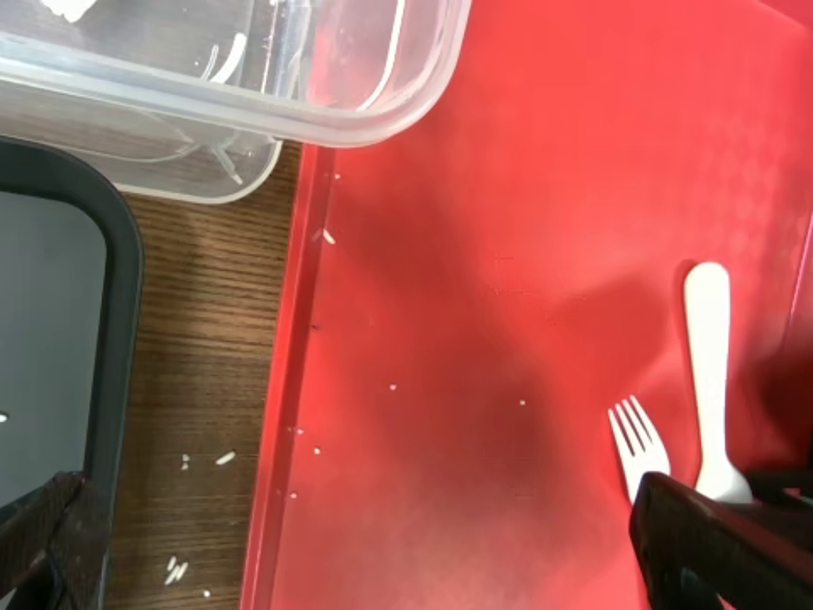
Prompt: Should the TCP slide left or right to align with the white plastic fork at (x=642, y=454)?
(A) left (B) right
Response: (B)

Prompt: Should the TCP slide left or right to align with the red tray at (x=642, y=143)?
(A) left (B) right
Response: (B)

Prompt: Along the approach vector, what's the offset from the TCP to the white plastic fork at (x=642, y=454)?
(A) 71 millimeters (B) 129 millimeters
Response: (B)

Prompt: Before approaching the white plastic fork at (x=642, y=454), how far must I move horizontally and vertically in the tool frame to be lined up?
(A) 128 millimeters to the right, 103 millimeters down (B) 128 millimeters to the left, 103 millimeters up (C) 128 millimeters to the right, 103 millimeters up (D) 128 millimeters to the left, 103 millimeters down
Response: (A)

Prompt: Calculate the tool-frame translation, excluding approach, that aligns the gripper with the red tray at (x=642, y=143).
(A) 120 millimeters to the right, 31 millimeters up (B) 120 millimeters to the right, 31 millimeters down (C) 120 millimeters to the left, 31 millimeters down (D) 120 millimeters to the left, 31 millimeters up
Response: (A)

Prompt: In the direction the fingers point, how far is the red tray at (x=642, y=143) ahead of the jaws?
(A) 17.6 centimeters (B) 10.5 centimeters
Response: (A)

